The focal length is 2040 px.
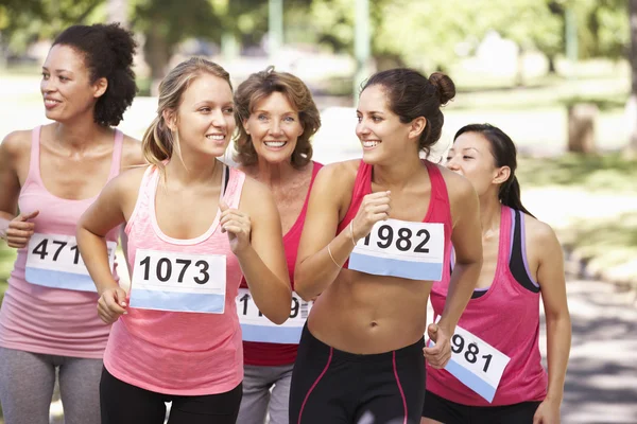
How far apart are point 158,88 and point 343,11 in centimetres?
6277

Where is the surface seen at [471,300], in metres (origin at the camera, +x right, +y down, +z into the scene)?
(0.57, 0.33, 7.65)

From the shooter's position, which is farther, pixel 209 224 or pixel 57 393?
pixel 57 393

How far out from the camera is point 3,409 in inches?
304

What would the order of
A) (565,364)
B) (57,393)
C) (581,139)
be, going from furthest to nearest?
(581,139), (57,393), (565,364)

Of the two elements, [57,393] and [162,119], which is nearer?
[162,119]

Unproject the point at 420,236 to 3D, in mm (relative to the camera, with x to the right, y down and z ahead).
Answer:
(335, 82, 6687)

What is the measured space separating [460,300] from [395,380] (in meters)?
0.61

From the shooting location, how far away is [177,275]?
6324 millimetres

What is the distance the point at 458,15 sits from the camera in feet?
215

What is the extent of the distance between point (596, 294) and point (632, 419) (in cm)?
742

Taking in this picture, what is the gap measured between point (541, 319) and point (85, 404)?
10.3 meters

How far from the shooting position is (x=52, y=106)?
307 inches

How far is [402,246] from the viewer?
6679 mm

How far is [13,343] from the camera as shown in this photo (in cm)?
755

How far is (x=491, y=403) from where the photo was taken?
752cm

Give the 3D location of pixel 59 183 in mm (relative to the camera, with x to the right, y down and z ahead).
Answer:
(-988, -108, 7811)

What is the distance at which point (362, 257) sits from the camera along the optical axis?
21.9ft

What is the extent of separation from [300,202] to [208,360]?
184 centimetres

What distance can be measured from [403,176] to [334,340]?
0.60 metres

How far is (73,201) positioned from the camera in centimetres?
772

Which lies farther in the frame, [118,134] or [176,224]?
[118,134]

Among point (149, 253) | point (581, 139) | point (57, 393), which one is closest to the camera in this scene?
point (149, 253)
